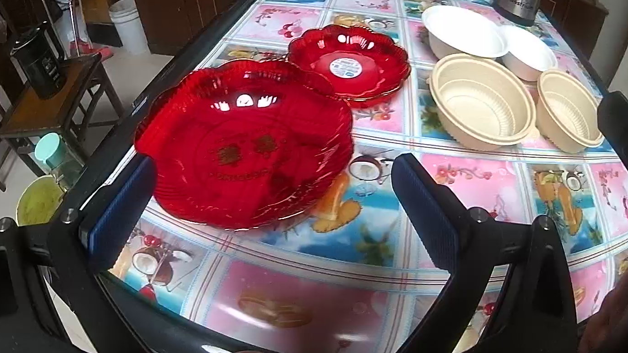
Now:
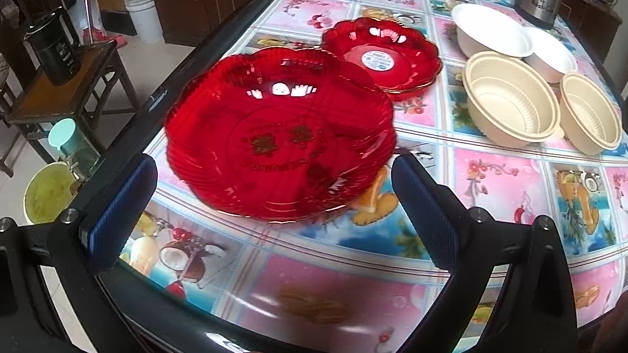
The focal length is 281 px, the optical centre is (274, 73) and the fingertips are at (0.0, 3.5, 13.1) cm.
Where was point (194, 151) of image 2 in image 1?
[163, 163]
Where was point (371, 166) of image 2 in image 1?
[328, 175]
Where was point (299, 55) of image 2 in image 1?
[263, 66]
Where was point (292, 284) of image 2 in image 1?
[253, 288]
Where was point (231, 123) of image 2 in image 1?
[199, 135]
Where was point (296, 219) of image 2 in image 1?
[257, 227]
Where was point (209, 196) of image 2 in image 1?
[176, 204]
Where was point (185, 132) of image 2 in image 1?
[155, 145]
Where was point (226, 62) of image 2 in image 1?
[194, 76]
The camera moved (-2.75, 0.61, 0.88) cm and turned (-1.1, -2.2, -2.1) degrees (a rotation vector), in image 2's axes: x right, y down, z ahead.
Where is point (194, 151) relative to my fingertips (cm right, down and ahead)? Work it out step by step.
Same point in image 1: (163, 163)
Lens distortion: too large to triangulate
Depth ≈ 24.7 cm
Right of the camera ≈ -7.5 cm
Down from the camera ≈ 7.3 cm
From the fingertips = (right, down, depth) - fingertips = (-7.5, 7.3, 24.7) - (0.0, 3.5, 13.1) = (-7.5, 3.8, 11.6) cm
Between the fingers? no
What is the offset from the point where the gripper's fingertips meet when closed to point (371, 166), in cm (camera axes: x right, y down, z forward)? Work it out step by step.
Same point in image 1: (328, 175)
Lens distortion: too large to triangulate
Depth ≈ 19.2 cm
Right of the camera ≈ 7.2 cm
Down from the camera ≈ 6.9 cm
From the fingertips = (right, down, depth) - fingertips = (7.2, 6.9, 19.2) - (0.0, 3.5, 13.1) = (7.2, 3.4, 6.1) cm
Between the fingers? no
